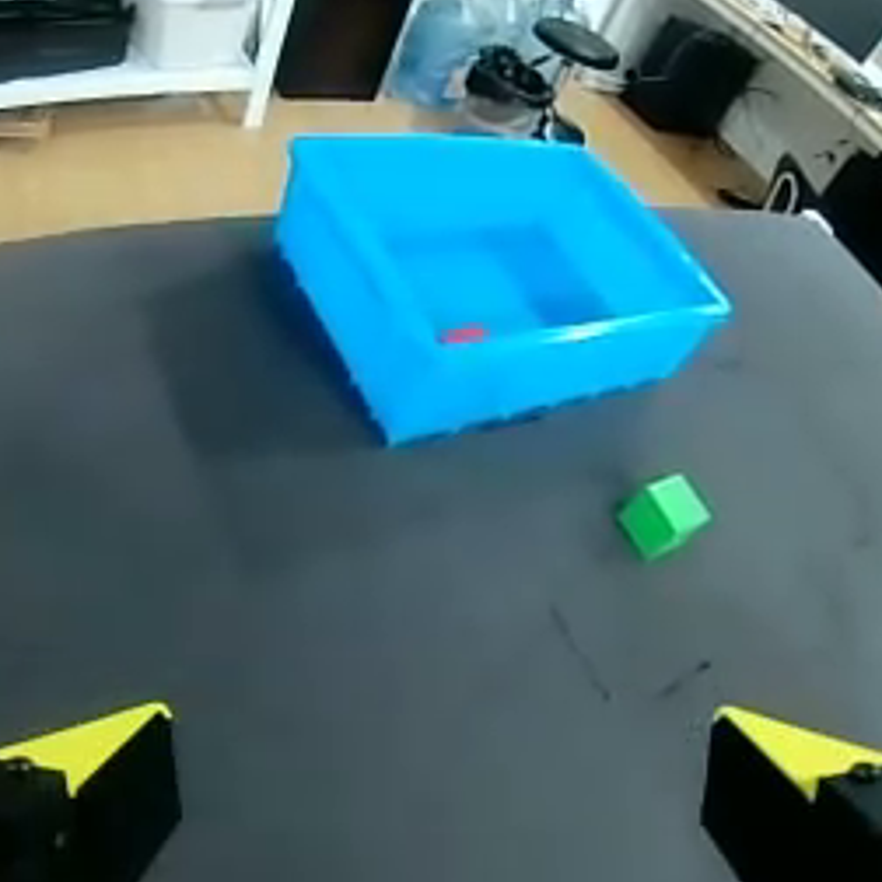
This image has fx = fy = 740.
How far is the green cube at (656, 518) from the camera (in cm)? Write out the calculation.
True span: about 4.6 cm
Opposite edges: (627, 539), (699, 490)
Apparent span = sqrt((699 - 627)^2 + (539 - 490)^2) = 87 px
Distance = focal length * true span / apparent span = 740 * 4.6 / 87 = 39.1 cm
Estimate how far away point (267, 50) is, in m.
1.625
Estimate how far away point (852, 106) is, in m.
1.903
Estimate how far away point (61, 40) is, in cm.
133.0
